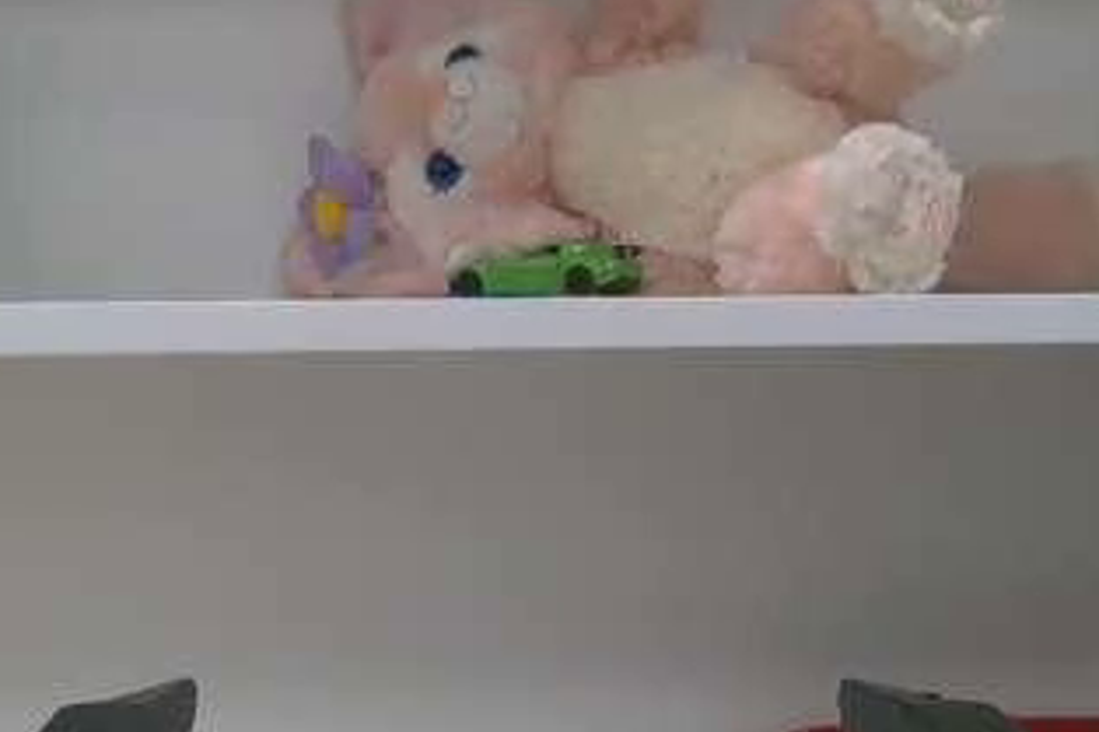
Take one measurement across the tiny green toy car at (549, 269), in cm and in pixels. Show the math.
Physical size ~ 7.4 cm
Edges: (463, 269), (642, 269)
Size in the image = 642 - 463 = 179 px
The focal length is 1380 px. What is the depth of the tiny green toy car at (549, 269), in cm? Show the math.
Distance = focal length * physical size / size in the image = 1380 * 7.4 / 179 = 57.1 cm
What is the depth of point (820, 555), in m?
0.746
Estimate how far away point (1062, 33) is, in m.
0.736
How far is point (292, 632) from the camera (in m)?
0.729
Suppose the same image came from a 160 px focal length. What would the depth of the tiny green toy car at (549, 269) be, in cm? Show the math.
Distance = focal length * physical size / size in the image = 160 * 7.4 / 179 = 6.6 cm
